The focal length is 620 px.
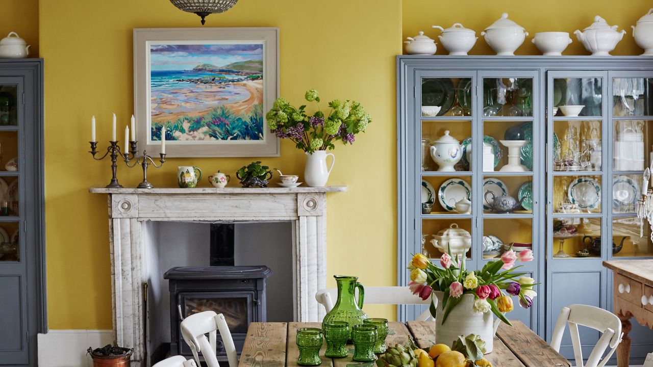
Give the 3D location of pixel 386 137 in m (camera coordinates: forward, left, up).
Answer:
(3.92, -0.38, 0.29)

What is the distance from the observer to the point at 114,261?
3.83 metres

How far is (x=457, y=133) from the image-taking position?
3979 mm

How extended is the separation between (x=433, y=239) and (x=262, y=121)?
134 cm

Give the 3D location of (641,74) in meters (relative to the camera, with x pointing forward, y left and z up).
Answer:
(3.97, -2.03, 0.70)

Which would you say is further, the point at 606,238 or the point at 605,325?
the point at 606,238

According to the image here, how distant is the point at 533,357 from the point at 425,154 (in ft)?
6.75

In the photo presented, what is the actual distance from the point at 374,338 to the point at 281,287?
241cm

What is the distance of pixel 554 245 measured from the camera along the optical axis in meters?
4.04

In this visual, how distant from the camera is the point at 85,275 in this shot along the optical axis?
3975 mm

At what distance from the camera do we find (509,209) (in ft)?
13.1

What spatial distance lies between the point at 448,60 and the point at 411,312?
1.63 m

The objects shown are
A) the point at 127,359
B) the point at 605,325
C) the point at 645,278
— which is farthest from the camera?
the point at 127,359

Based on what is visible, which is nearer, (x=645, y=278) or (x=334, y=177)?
(x=645, y=278)

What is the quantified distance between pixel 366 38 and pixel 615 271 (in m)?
1.99

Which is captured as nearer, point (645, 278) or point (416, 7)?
point (645, 278)

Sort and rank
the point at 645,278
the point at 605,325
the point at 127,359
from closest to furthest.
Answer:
the point at 605,325 < the point at 645,278 < the point at 127,359

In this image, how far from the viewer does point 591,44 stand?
3.96 meters

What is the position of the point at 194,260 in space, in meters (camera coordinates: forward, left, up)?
(4.31, 0.93, -0.54)

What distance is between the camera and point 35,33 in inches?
162

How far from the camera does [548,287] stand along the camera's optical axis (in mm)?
3996

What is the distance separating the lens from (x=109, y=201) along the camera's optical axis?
3.79 metres

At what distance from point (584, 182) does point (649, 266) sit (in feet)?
2.94
